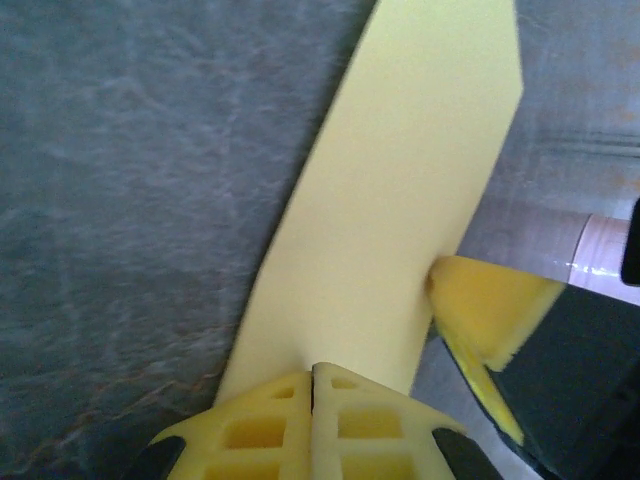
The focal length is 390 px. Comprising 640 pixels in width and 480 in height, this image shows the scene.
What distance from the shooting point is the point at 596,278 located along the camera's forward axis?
38.8 cm

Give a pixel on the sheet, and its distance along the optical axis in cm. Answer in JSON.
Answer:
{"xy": [400, 200], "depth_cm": 11.4}

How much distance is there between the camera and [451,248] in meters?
0.152

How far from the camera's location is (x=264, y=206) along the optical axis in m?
0.077

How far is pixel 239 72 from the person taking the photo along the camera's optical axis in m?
0.066

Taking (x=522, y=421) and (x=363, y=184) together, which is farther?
(x=522, y=421)

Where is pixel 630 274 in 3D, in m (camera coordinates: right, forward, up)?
(0.133, 0.165, -0.014)

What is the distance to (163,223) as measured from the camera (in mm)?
63

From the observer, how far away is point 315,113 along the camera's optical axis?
81mm

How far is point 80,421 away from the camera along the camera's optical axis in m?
0.060

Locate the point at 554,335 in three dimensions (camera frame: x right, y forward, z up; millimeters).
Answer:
(74, 121, -29)

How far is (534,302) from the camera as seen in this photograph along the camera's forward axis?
0.122 meters

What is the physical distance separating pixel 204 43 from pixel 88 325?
0.046 metres

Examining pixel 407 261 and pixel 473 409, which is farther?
pixel 473 409

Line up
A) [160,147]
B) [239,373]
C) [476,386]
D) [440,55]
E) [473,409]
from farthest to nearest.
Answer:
1. [473,409]
2. [476,386]
3. [440,55]
4. [239,373]
5. [160,147]

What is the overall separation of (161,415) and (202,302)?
0.022 metres

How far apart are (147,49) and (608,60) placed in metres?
0.349

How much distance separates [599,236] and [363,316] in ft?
1.262
